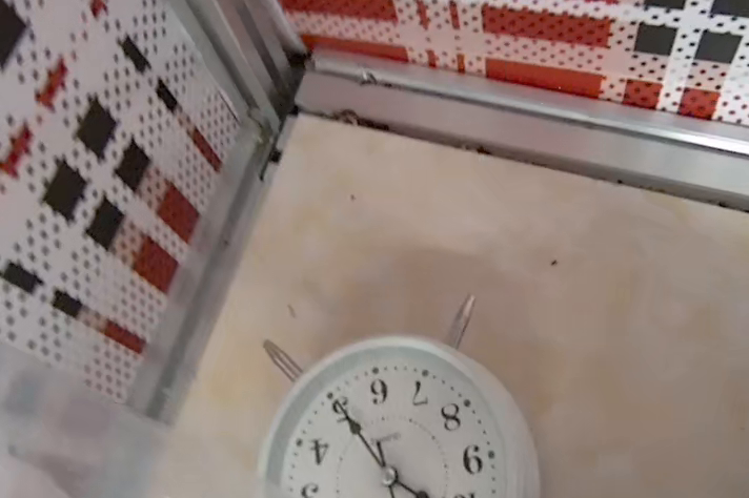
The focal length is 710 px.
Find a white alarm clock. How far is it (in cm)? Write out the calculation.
Pixel: (399, 452)
Opposite edges: (265, 493), (530, 436)
Size in the image = √((530 − 265)² + (493 − 436)²) = 271 px
True size ≈ 10.5 cm
Depth = focal length × true size ÷ size in the image = 710 × 10.5 ÷ 271 = 27.5 cm
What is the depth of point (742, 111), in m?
0.38
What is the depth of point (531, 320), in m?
0.34
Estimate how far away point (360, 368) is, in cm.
28.9
